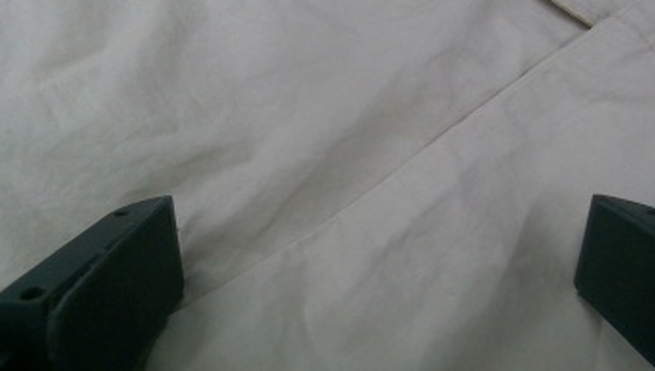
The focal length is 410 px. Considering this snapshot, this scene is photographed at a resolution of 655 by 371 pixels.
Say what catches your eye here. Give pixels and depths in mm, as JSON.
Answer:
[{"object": "fabric", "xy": [315, 99], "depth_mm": 115}]

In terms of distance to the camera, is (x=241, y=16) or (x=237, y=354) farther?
(x=241, y=16)

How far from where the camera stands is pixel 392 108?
111 millimetres

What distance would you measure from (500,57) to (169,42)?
0.099 meters

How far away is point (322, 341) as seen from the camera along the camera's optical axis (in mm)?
86

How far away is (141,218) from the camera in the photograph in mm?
70

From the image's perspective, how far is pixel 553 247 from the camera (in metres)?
0.096

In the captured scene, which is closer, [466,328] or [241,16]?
[466,328]

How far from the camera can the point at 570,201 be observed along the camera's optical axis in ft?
0.331

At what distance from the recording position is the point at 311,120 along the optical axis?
0.111 meters

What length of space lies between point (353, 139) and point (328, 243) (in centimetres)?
2.9

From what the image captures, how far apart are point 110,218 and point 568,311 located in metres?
0.096

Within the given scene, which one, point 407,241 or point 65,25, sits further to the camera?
point 65,25

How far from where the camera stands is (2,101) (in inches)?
4.40

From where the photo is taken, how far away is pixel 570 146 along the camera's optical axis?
107mm

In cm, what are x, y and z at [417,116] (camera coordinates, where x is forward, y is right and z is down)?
(11.1, 2.4, -1.9)

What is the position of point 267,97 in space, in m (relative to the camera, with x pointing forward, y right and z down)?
(0.116, -0.017, -0.025)

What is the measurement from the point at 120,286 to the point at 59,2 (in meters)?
0.114
